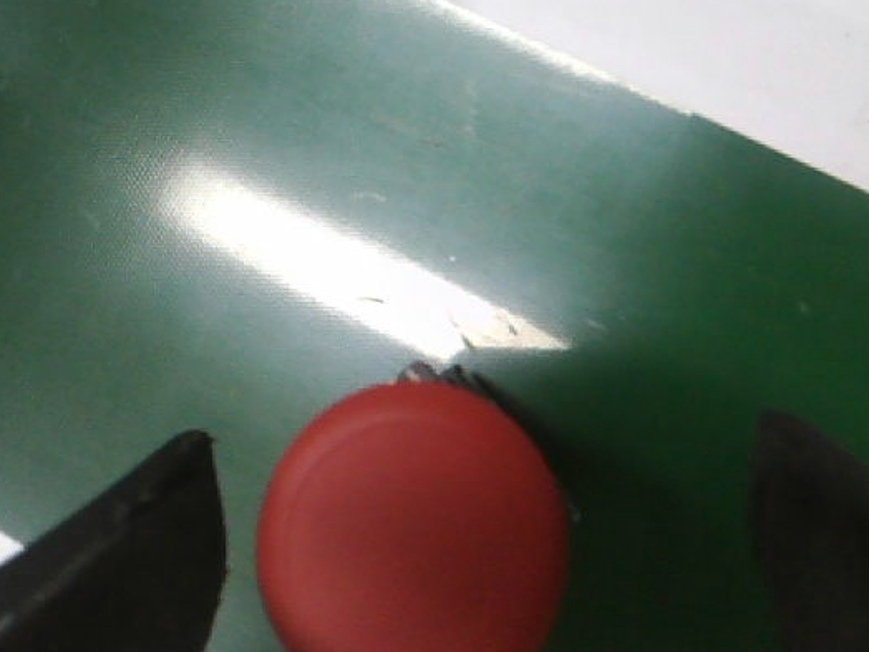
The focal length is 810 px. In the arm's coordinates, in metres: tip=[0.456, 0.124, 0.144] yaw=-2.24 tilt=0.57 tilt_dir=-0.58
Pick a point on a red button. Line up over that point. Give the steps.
Red button: pixel (413, 533)
Where the gripper would land: (498, 487)
Gap right in the image ≈ -0.010 m
Gap up in the image ≈ -0.004 m
Image right, in the arm's axes = (cos(yaw), sin(yaw)) = (cos(-2.24), sin(-2.24)) = (-0.620, -0.784)
Image up, in the arm's axes = (-sin(yaw), cos(yaw)) = (0.784, -0.620)
Move = gap right * image right + gap up * image up = -0.010 * (-0.620, -0.784) + (-0.004) * (0.784, -0.620) = (0.003, 0.010) m
New position = tip + move = (0.456, 0.124) + (0.003, 0.010) = (0.459, 0.134) m
Length of the move = sqrt(0.003^2 + 0.010^2) = 0.010 m
Lined up already (within 0.02 m)? 0.010 < 0.02, so yes
